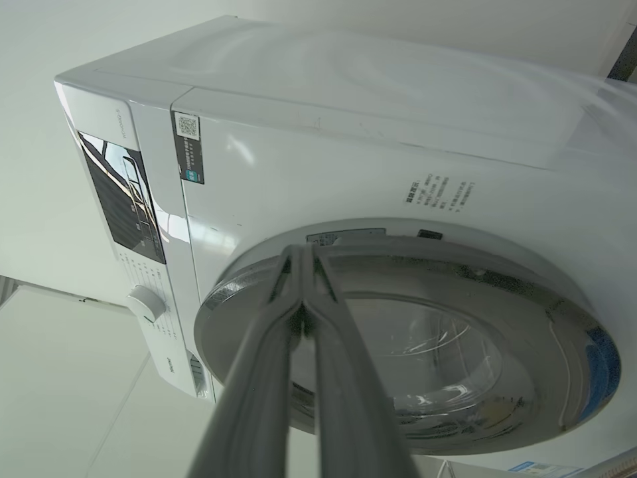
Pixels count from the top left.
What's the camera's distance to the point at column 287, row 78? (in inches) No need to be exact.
13 in

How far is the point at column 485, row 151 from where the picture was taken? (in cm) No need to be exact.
26 cm

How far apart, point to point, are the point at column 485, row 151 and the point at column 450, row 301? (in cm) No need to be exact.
12 cm

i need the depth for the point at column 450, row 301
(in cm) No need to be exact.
29 cm

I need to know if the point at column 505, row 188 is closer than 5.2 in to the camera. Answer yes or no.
no

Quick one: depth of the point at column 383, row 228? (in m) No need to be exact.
0.29 m

